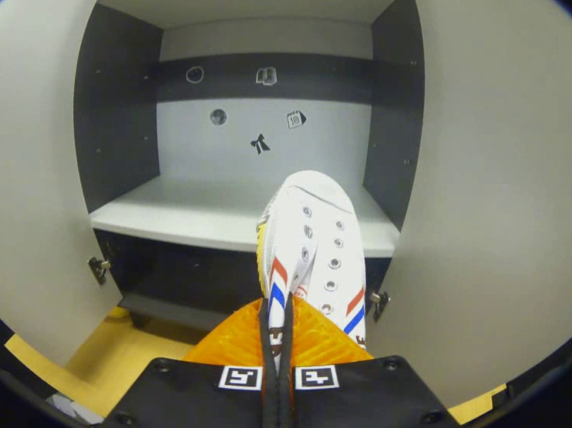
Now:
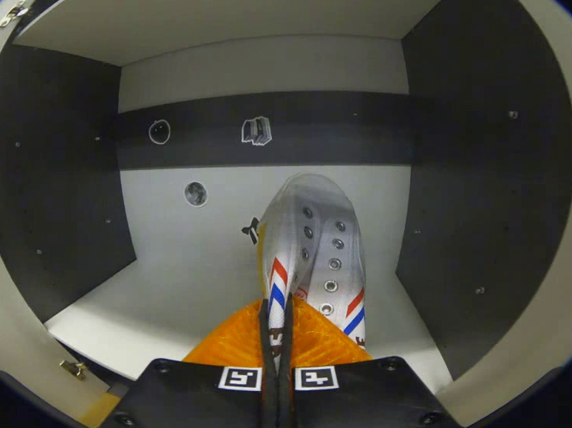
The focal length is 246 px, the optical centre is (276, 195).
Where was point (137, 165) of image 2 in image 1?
[173, 97]
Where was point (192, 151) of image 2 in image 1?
[219, 88]
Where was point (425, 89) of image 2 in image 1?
[384, 57]
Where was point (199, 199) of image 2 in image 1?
[220, 121]
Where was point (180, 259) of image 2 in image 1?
[200, 170]
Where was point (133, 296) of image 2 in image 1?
[164, 192]
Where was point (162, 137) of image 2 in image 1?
[196, 78]
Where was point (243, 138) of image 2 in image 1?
[257, 80]
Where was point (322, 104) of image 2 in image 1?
[312, 61]
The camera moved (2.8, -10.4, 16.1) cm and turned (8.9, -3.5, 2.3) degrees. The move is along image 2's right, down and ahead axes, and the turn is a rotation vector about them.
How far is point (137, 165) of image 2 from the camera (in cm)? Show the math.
Match in image 1: (173, 97)
Lens distortion: too large to triangulate
Depth by eye ≈ 37.7 cm
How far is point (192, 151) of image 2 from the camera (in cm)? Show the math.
Match in image 1: (219, 88)
Lens distortion: too large to triangulate
Depth by eye ≈ 36.0 cm
